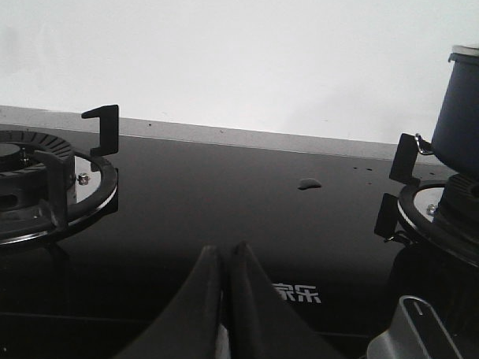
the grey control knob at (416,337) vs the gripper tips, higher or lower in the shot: lower
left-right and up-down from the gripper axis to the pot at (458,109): 0.177 m right / 0.007 m up
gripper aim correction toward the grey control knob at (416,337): 0.085 m right / 0.061 m down
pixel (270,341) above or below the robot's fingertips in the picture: below
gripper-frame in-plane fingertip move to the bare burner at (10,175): 0.149 m left / 0.032 m down
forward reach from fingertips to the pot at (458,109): 0.192 m
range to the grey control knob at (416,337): 0.174 m
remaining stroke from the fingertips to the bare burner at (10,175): 0.158 m
